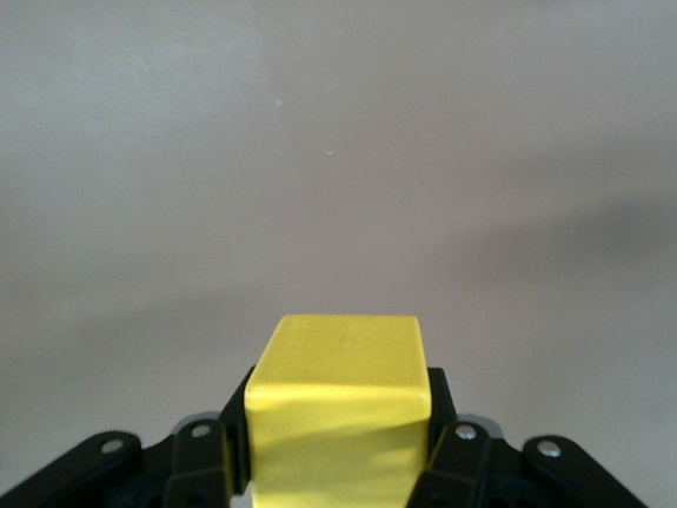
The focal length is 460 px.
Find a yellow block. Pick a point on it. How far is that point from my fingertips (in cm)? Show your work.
Where the fingertips would meet: at (349, 393), depth ≈ 16.4 cm
Yellow block: at (338, 398), depth ≈ 12.5 cm
Ahead = object depth − fingertip depth = 12.5 − 16.4 = -3.9 cm
Right of the fingertips ≈ 0.0 cm
Down from the fingertips ≈ -1.3 cm
Total distance = √(ahead² + right² + down²) = √((-3.9)² + 0.0² + (-1.3)²) = 4.1 cm
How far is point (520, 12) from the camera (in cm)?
41.3
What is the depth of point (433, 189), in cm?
46.0
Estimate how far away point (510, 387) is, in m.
0.525
